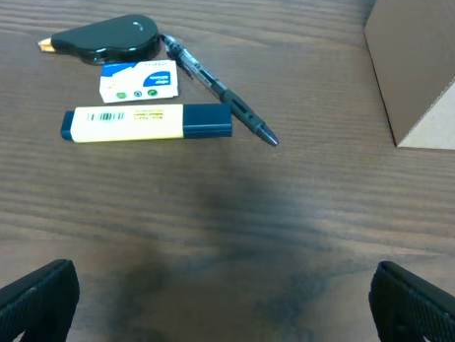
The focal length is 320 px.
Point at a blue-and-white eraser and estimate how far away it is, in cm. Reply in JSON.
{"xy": [135, 81], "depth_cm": 23.3}
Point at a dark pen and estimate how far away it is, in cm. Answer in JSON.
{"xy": [178, 54], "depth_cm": 26.0}
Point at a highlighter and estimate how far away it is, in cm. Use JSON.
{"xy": [122, 123], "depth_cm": 21.5}
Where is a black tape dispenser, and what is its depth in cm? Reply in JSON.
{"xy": [119, 39], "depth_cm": 25.4}
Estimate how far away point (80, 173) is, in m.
0.211
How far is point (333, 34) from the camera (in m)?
0.291
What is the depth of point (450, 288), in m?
0.180
